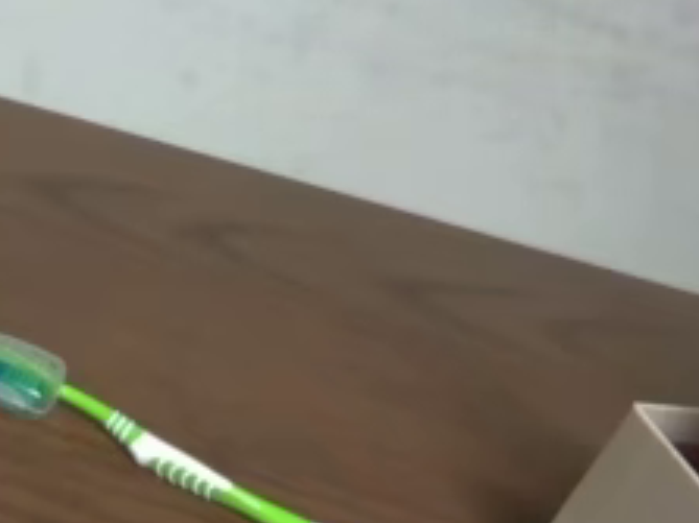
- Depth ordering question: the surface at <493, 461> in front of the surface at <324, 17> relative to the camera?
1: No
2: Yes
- 2
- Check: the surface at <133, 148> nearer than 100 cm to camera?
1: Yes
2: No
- 1
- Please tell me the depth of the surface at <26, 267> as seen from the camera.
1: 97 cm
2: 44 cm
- 2
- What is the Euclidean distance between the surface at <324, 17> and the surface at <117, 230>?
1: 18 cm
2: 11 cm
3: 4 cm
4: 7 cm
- 1
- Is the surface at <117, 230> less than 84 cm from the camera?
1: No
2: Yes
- 2
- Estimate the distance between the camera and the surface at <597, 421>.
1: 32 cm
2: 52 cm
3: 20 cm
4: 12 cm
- 2
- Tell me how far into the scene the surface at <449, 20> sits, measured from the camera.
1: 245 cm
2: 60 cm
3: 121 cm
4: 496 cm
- 2
